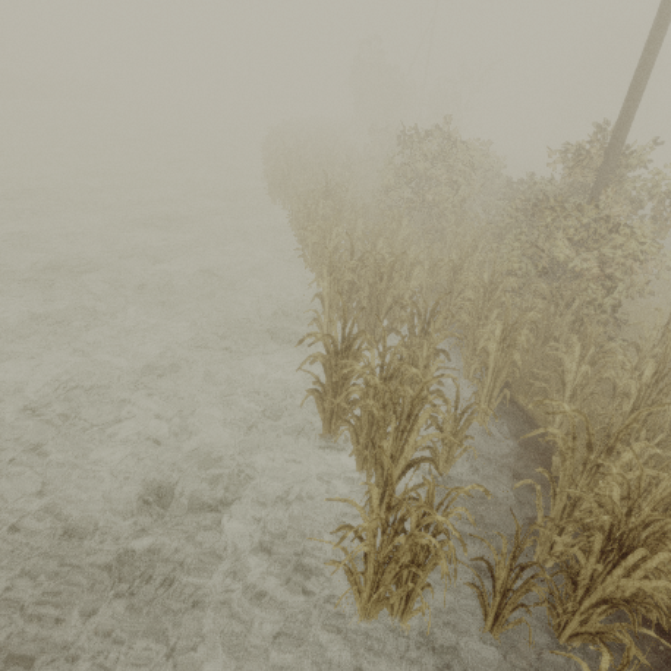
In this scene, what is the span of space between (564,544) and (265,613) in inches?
107

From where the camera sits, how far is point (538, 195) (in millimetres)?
12402

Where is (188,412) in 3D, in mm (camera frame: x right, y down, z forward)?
(-2043, 1063, 6266)

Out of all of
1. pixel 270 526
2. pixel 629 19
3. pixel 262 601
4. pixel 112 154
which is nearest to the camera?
pixel 262 601

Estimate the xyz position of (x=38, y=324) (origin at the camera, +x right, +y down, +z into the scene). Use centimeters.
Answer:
(-510, -19, 760)

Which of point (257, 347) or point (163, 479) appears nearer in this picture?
point (163, 479)

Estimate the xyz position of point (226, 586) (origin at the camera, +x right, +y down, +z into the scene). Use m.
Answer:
(-1.01, 2.31, 4.16)

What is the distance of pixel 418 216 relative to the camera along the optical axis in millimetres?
15906

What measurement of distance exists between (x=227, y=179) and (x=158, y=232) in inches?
382

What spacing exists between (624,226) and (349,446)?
20.7 feet

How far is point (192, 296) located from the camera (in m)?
9.66

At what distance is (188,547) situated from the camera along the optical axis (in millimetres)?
4435

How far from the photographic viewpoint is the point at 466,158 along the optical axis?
13803 millimetres

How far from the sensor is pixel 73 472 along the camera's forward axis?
4.97 m

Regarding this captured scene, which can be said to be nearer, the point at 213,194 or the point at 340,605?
the point at 340,605

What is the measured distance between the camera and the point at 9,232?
11.3m

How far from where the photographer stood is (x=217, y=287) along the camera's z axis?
10288 millimetres

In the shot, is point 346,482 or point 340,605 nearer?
point 340,605

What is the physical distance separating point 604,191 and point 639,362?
353cm

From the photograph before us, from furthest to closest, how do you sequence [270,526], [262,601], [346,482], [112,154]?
1. [112,154]
2. [346,482]
3. [270,526]
4. [262,601]

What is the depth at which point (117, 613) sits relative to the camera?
3.75 m
